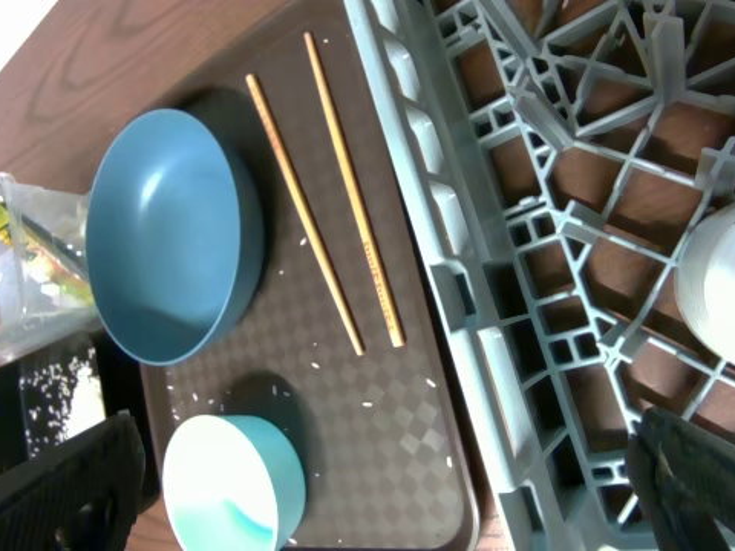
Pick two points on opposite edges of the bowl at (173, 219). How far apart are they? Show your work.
Physical size ≈ 19.6 cm
Opposite edges: (174, 110), (174, 361)
Size in pixels = 361 − 110 = 251 px
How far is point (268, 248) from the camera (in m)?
0.390
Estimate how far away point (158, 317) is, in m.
0.440
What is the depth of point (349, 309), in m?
0.348
